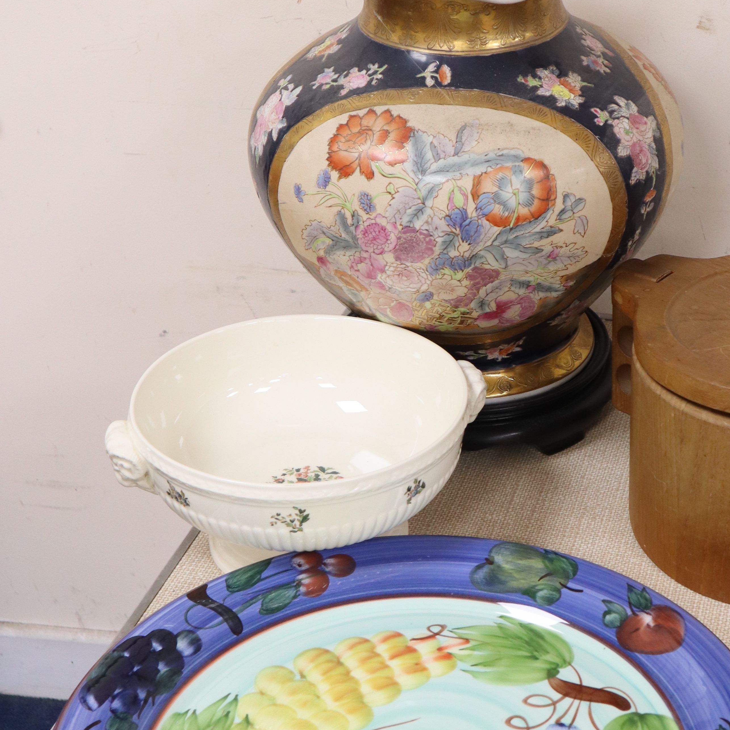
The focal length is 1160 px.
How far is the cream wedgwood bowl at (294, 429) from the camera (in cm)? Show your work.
Edges: (117, 472), (486, 390)
Real span ≈ 23.6 cm
Span in pixels = √((486 - 117)² + (472 - 390)²) = 378 px
Depth = focal length × real span / span in pixels = 1160 × 23.6 / 378 = 72.4 cm
